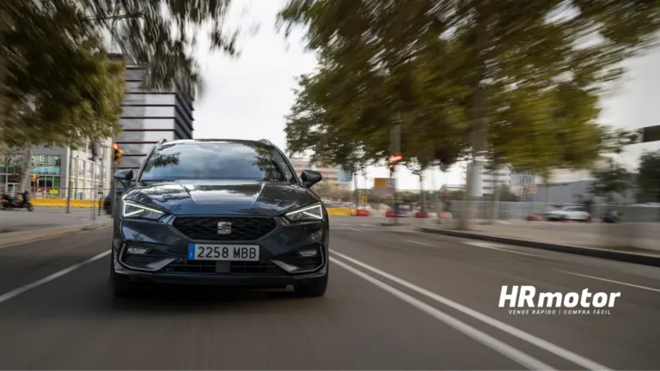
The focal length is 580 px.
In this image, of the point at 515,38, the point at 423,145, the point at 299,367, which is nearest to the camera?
the point at 299,367

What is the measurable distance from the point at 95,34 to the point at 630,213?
1245cm

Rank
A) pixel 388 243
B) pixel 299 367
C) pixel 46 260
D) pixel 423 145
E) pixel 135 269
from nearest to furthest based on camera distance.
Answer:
pixel 299 367 < pixel 135 269 < pixel 46 260 < pixel 388 243 < pixel 423 145

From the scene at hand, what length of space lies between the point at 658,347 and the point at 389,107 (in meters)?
13.8

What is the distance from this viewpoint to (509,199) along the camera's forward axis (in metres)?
58.3

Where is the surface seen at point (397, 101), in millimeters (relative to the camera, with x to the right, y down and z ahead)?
(1968, -2444, 16891)

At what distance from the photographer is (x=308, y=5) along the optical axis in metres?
11.4

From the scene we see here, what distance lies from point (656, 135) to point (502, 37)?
470 centimetres

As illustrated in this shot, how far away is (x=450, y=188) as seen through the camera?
41750 millimetres

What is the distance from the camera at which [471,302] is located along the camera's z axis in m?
5.85

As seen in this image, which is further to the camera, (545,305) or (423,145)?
(423,145)

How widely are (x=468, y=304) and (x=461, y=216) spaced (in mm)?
17766

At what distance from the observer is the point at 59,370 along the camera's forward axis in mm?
3293

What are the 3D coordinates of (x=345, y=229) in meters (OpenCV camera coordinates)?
(0.56, 1.66, 21.69)

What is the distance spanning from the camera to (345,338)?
4.14 meters

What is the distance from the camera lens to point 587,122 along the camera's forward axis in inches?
1009

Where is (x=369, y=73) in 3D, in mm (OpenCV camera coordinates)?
(951, -2728, 14086)

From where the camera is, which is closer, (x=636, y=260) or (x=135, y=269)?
(x=135, y=269)

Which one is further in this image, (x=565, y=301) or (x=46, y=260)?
(x=46, y=260)

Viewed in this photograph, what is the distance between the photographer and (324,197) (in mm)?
42375

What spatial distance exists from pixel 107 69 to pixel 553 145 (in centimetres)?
1866

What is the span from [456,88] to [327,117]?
8.36 m

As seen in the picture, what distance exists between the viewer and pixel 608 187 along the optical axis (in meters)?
13.9
